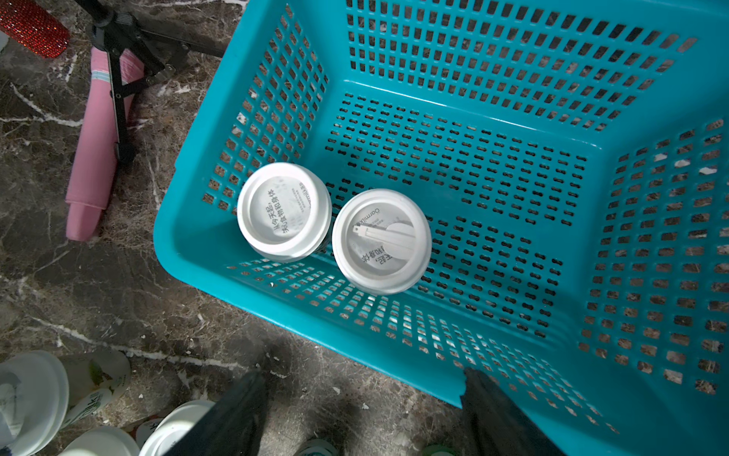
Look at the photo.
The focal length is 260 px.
Operator: What three-part shift, in the hand's frame, reaches the black tripod at (117, 32)? Reply in plain English.
Robot: 24.0 cm left, 14.1 cm up and 24.1 cm forward in the hand's frame.
Operator: How far are the fingers' ends from the pink slim bottle at (95, 162)? Reply in plain English.
Robot: Estimated at 36.9 cm.
Operator: Tell me the sideways distance I'd have to cover to line up with the yogurt cup at (381, 233). Reply in plain English.
Robot: Just about 1.3 cm right.
Operator: sideways offset the basket at (537, 116) vs gripper
Reply in plain English.
Robot: Looks like 16.7 cm right.
Operator: Would the basket at (537, 116) remain out ahead of the end effector after it moves 30 cm forward?
Robot: No
Operator: Determine the vertical component, in the gripper camera image, of the basket at (537, 116)'s offset from the gripper's pointing line. Reply in plain English.
Robot: It's 7.3 cm up.
